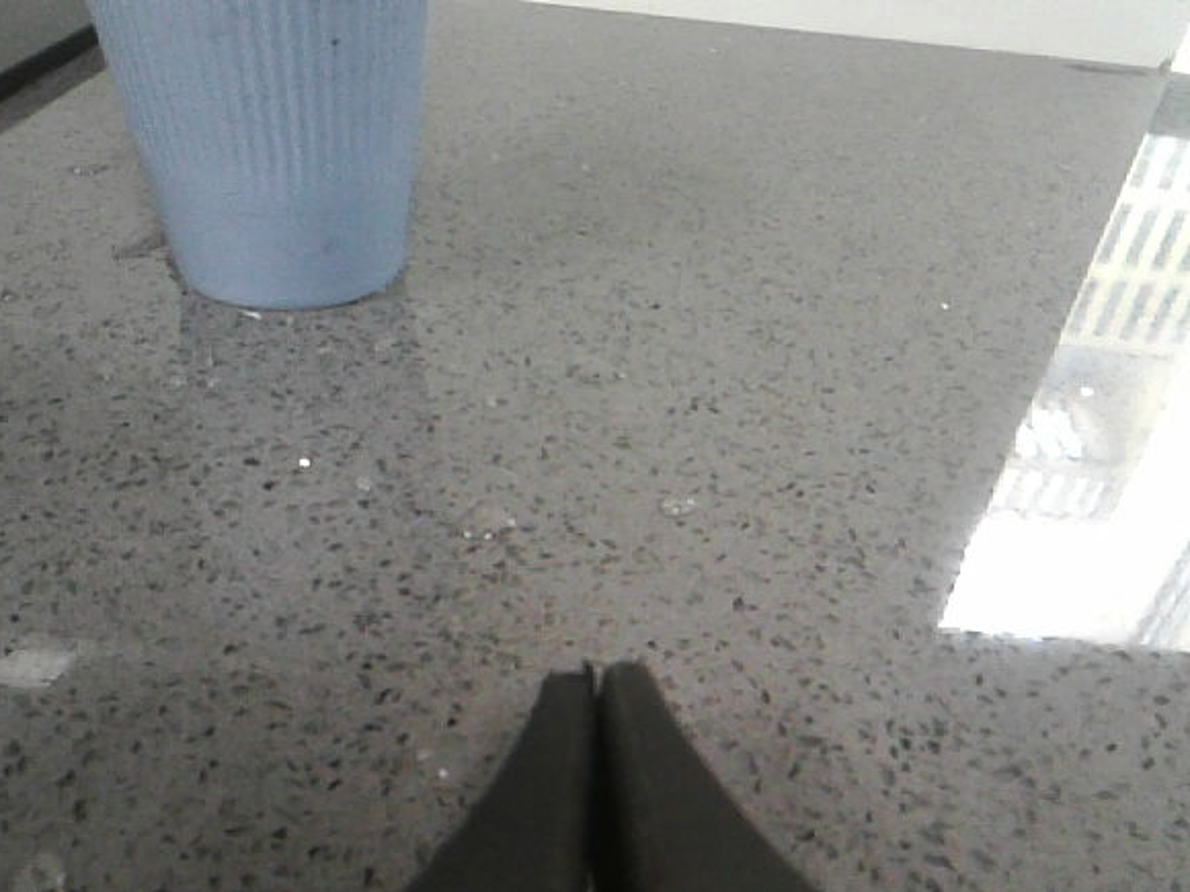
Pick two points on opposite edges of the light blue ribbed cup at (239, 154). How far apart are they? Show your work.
True span ≈ 6.1 cm
Edges: (140, 154), (415, 154)
Apparent span = 415 - 140 = 275 px
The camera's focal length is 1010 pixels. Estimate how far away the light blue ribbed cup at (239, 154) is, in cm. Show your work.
Depth = focal length × true span / apparent span = 1010 × 6.1 / 275 = 22.4 cm
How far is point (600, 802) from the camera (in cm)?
9.3
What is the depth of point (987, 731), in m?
0.175
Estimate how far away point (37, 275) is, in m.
0.244
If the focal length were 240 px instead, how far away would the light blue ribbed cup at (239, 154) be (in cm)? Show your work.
Depth = focal length × true span / apparent span = 240 × 6.1 / 275 = 5.3 cm
